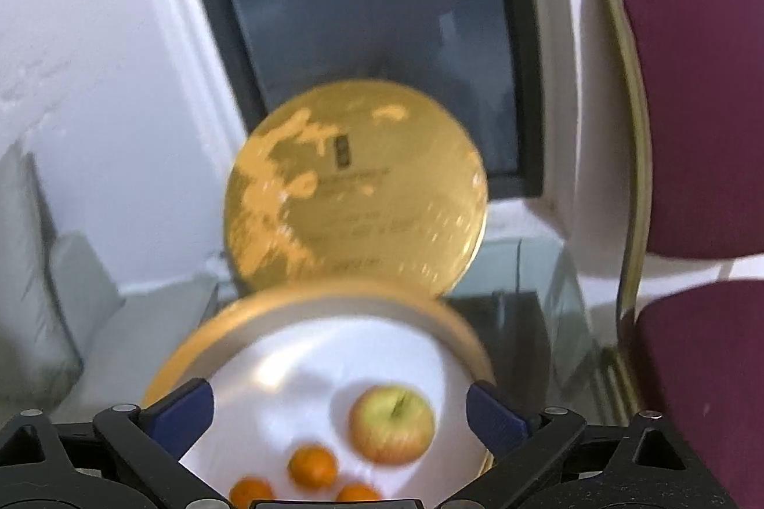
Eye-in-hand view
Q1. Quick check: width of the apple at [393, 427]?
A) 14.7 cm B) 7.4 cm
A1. B

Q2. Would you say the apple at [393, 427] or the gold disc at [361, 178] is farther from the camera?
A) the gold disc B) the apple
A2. A

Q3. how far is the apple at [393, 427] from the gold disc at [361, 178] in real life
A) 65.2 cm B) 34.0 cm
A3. B

